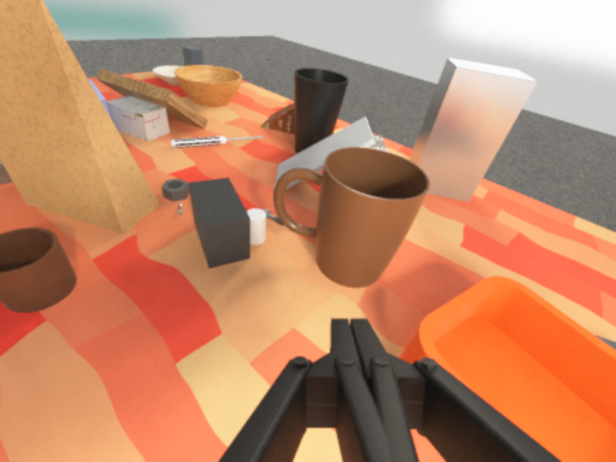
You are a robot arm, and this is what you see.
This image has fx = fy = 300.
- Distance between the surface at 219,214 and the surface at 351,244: 11 centimeters
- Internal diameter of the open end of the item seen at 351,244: 8 centimeters
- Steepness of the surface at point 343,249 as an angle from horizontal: 85°
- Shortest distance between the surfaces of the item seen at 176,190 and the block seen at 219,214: 5 centimeters
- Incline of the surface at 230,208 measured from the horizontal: 0°
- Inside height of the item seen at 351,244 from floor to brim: 10 centimeters
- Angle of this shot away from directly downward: 50°
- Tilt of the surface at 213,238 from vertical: 0°
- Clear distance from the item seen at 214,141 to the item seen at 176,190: 10 centimeters
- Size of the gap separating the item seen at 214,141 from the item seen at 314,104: 5 centimeters
